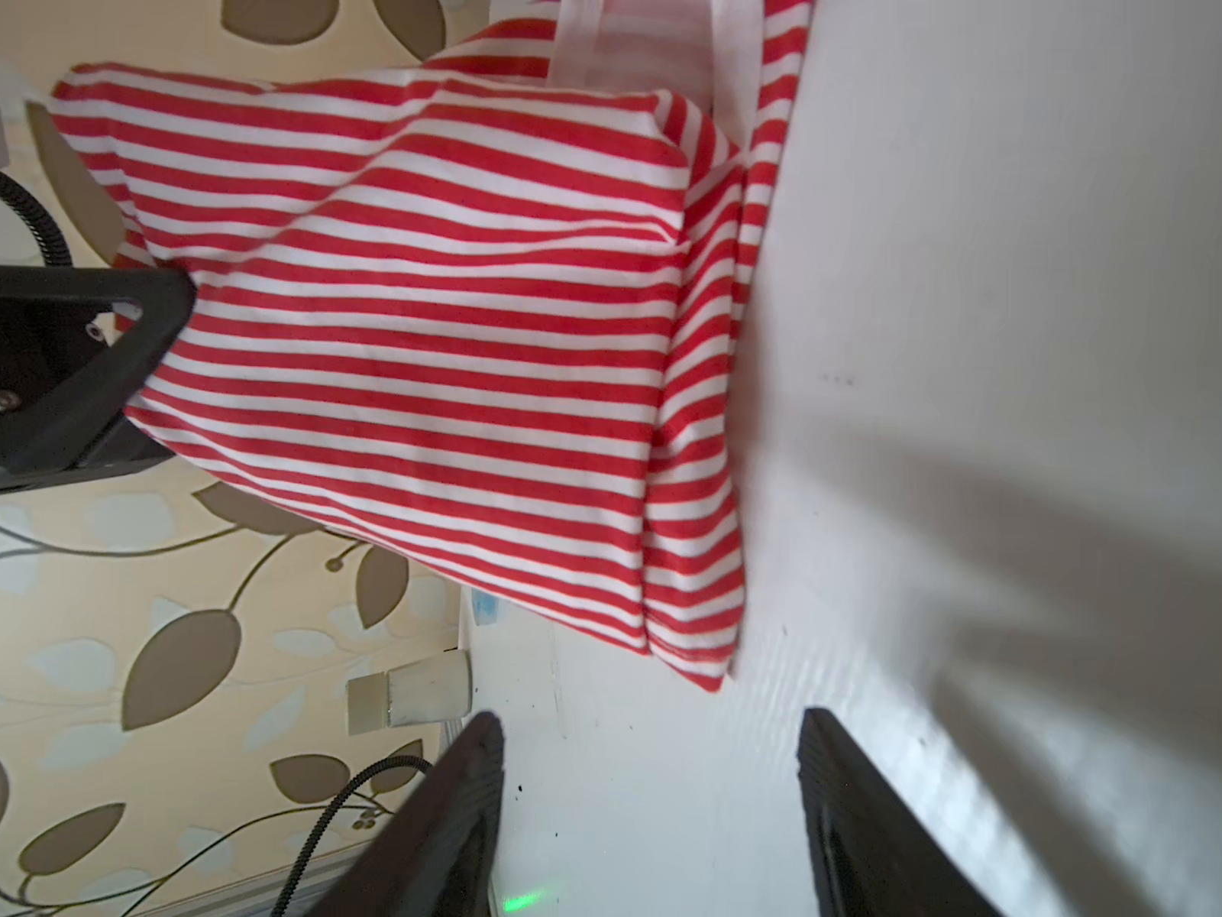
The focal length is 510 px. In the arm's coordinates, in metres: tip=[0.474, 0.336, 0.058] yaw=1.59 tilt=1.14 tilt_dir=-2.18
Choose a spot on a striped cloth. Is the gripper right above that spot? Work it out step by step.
Striped cloth: pixel (467, 250)
Where the gripper would land: (826, 688)
Gap right in the image ≈ -0.070 m
Gap up in the image ≈ 0.111 m
Image right, in the arm's axes = (cos(yaw), sin(yaw)) = (cos(1.59), sin(1.59)) = (-0.019, 1.000)
Image up, in the arm's axes = (-sin(yaw), cos(yaw)) = (-1.000, -0.019)
Move = gap right · image right + gap up · image up = -0.070 · (-0.019, 1.000) + 0.111 · (-1.000, -0.019) = (-0.110, -0.072) m
New position = tip + move = (0.474, 0.336) + (-0.110, -0.072) = (0.364, 0.264) m
Length of the move = √((-0.110)² + (-0.072)²) = 0.131 m
Lined up (within 0.02 m)? 0.131 ≥ 0.02, so no
